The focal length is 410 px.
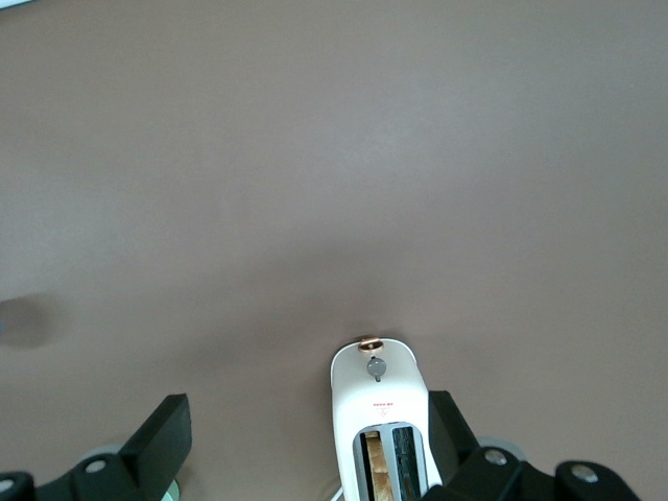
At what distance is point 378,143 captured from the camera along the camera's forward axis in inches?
23.52

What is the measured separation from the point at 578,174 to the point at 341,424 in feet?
1.624

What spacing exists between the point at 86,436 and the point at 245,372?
30.5 centimetres

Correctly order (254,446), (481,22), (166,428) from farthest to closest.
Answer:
(254,446)
(481,22)
(166,428)

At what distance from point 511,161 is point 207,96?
1.511 ft

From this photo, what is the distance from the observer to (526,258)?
0.621 metres

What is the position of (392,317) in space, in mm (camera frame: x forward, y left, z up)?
(640, -89, -104)

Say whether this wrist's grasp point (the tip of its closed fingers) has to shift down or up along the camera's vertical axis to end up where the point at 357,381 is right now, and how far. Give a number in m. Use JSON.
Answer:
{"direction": "down", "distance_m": 0.110}

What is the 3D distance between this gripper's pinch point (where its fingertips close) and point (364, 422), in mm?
364

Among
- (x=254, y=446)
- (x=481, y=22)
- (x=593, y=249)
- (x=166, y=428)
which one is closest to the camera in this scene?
(x=166, y=428)

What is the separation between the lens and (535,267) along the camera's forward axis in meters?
0.622

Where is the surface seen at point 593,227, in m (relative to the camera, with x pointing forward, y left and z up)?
(0.611, -0.391, 0.038)

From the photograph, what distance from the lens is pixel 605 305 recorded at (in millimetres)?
630

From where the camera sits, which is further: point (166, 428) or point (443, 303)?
point (443, 303)

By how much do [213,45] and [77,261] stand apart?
39.4 cm

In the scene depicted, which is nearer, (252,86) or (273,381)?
(252,86)

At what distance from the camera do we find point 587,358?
64.5 centimetres

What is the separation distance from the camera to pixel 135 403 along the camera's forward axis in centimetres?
67.2

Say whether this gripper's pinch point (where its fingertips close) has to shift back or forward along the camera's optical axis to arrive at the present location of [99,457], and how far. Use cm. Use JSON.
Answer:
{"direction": "back", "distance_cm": 5.7}

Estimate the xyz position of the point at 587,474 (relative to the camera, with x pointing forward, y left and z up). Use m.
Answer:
(0.094, -0.059, -0.052)

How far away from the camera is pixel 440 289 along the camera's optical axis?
631 mm

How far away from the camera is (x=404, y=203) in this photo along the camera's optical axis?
611mm

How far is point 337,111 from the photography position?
1.939 ft

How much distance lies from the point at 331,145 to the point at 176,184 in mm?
242

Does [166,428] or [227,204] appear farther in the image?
[227,204]

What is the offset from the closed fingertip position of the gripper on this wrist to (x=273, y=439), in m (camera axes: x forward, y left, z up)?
(0.515, 0.095, -0.257)

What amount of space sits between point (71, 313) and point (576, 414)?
843 millimetres
